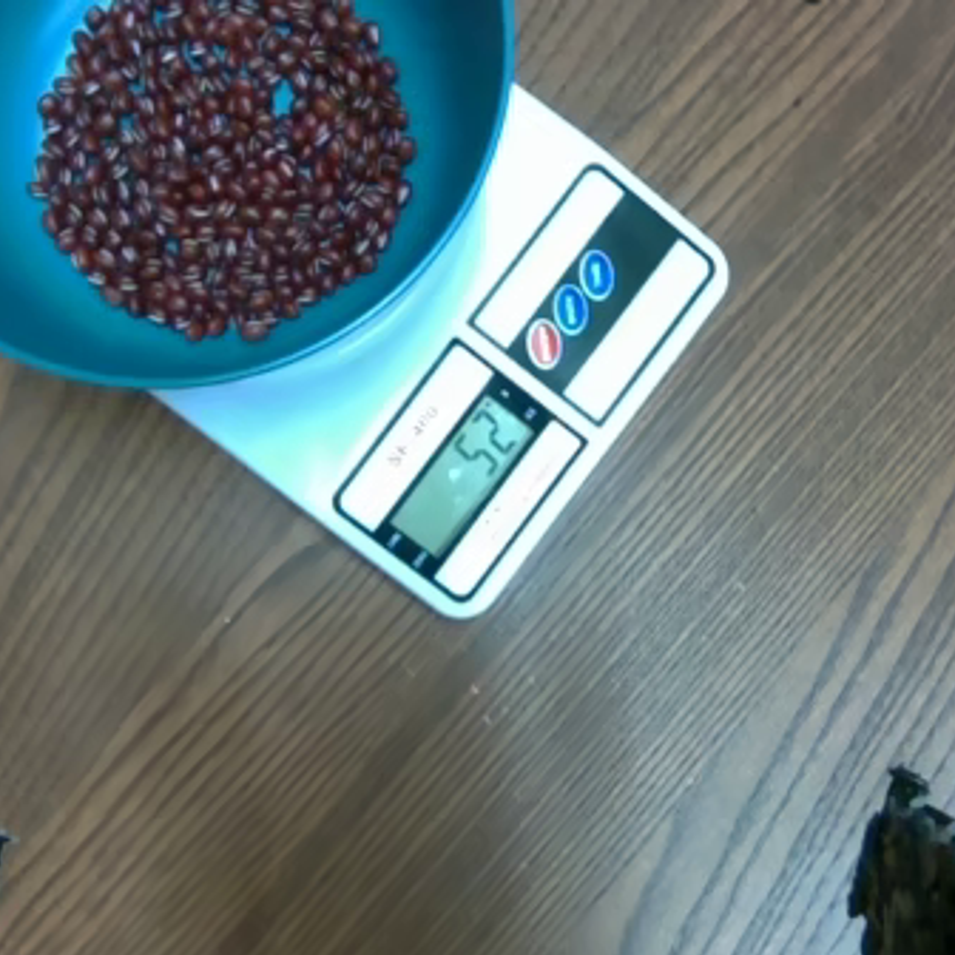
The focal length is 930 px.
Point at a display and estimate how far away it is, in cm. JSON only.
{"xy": [481, 453], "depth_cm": 30.0}
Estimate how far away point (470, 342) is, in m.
0.30
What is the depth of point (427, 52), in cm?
27.1
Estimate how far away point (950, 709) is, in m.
0.32
